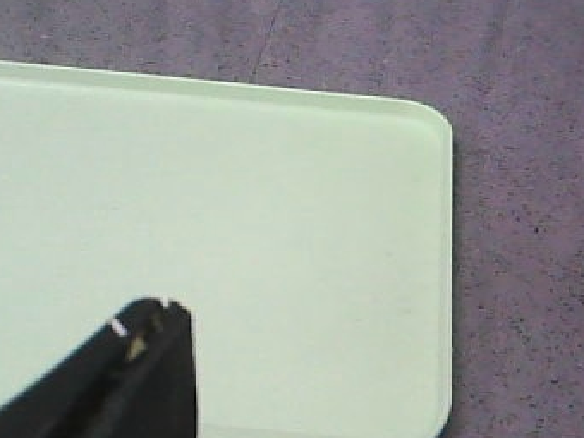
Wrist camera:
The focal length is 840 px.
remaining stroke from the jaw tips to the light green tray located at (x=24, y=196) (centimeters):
31
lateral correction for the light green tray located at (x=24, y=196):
left
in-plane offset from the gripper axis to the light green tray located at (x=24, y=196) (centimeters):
left: 20; down: 13
